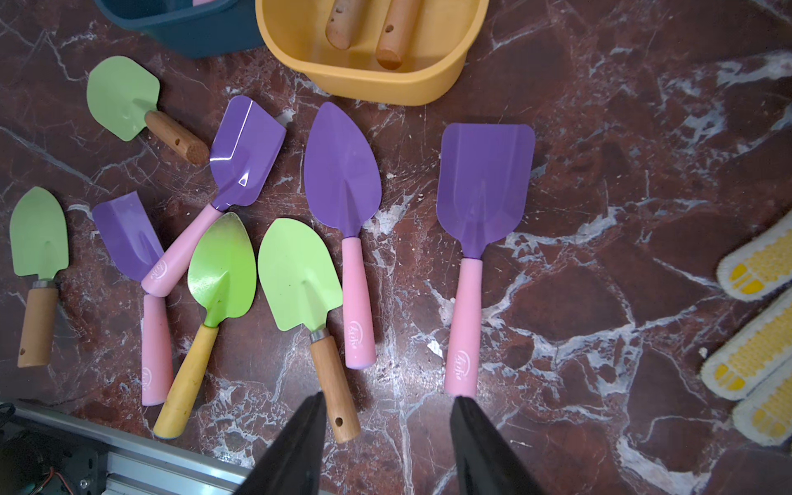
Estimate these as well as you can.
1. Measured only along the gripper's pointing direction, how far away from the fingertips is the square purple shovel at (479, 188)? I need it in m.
Roughly 0.162 m ahead of the tips.
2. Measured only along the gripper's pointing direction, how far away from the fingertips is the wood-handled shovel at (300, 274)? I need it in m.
Roughly 0.167 m ahead of the tips.
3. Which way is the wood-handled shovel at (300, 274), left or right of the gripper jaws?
Left, no doubt.
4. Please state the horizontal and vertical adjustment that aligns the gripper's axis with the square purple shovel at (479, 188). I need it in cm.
Shift 7.4 cm right and 2.8 cm up.
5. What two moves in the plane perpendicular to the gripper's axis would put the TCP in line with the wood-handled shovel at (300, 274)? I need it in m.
The gripper should go 0.086 m left and 0.052 m down.
